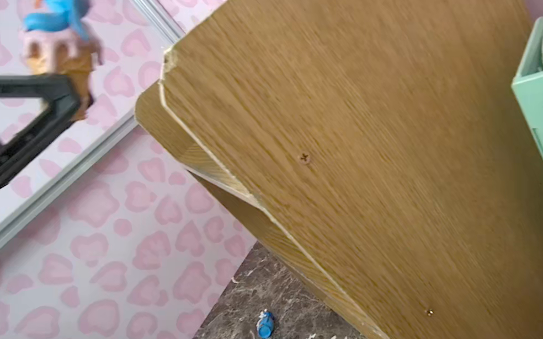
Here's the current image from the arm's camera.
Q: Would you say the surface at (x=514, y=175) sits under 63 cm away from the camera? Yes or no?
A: yes
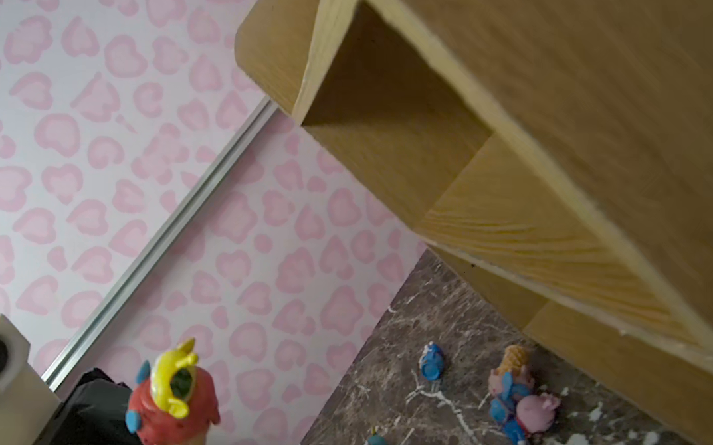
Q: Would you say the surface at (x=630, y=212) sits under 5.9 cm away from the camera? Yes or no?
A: no
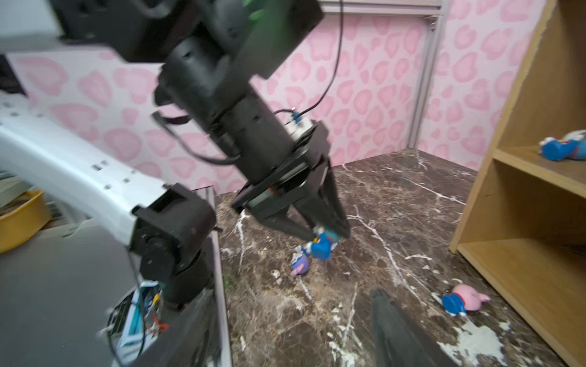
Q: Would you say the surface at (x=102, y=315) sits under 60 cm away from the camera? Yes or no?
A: yes
